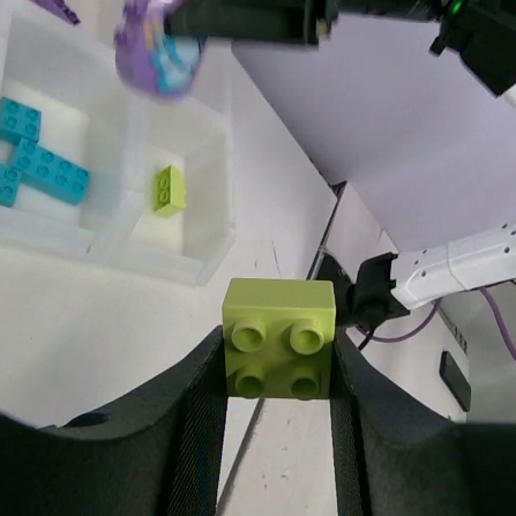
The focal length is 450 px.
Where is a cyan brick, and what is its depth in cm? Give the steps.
Position in the image: (47, 172)
Endpoints: (41, 190), (59, 156)
Apparent span = sqrt((59 - 41)**2 + (190 - 156)**2) = 38 px
Actual span ~ 3.5 cm
Depth = focal length * actual span / apparent span = 450 * 3.5 / 38 = 41.4 cm
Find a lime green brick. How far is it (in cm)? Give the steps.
Position in the image: (278, 322)
Endpoints: (275, 397), (280, 280)
Apparent span = sqrt((280 - 275)**2 + (397 - 280)**2) = 117 px
Actual span ~ 3.5 cm
Depth = focal length * actual span / apparent span = 450 * 3.5 / 117 = 13.5 cm
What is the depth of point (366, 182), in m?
0.855
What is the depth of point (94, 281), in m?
0.432
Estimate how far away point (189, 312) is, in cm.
51.0
